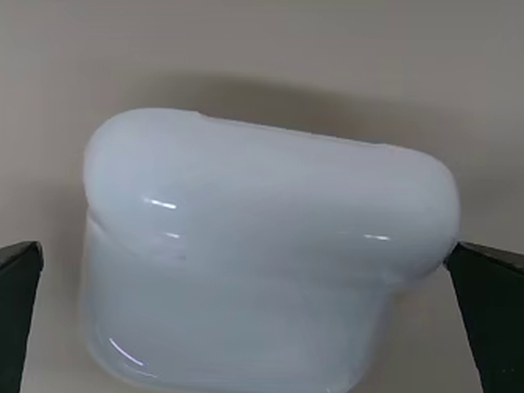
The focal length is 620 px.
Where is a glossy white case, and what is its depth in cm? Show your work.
Location: (263, 266)
Edge pixels: (87, 235), (405, 289)
Apparent size = √((405 − 87)² + (289 − 235)²) = 323 px
Physical size ≈ 4.7 cm
Distance = focal length × physical size / apparent size = 620 × 4.7 / 323 = 9.0 cm
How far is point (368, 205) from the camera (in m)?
0.080
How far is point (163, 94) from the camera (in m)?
0.091
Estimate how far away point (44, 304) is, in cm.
10.1
